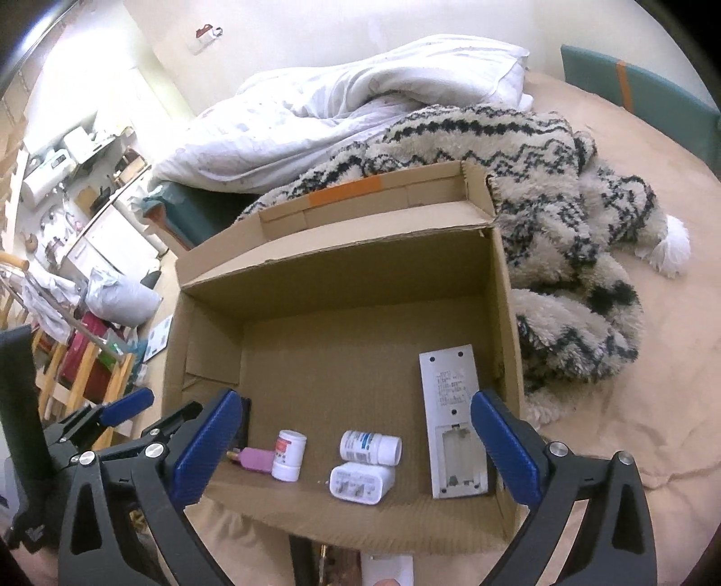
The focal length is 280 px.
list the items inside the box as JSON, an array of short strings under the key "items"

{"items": ["white bottle with red label", "white bottle with blue label lying on its side", "small white rectangular item", "long white device with an open compartment", "pink item", "dark item by the left wall"]}

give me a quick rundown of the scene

The camera looks down over a bed with a peach-coloured cover, where an open box sits between blue-padded gripper fingers and holds a few small items. Bedding is bunched up behind it. Off to the left is a cluttered part of the room with wooden furniture, bags and shelves.

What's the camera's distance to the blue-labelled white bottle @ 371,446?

Somewhere near 20.1 cm.

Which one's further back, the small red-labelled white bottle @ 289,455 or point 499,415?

The small red-labelled white bottle @ 289,455 is further away.

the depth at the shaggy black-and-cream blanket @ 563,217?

Depth: 20.0 cm.

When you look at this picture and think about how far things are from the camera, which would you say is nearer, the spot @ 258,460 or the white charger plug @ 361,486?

the white charger plug

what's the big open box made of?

Corrugated cardboard

